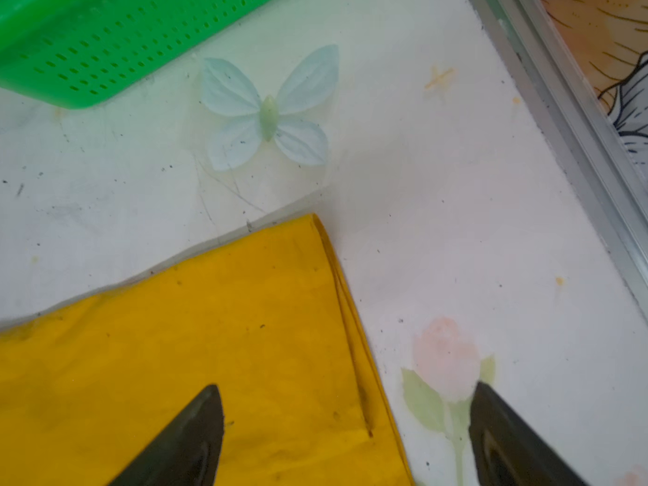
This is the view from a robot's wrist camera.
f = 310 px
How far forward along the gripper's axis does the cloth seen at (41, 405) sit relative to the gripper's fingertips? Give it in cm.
7

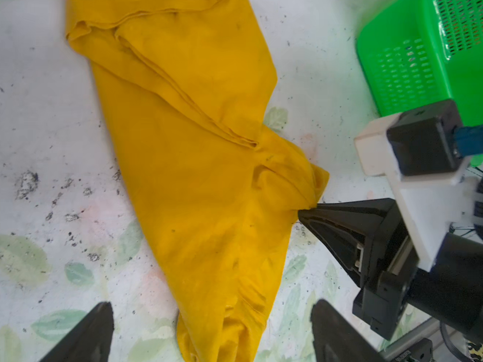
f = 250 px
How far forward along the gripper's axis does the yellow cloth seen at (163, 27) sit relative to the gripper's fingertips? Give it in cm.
16

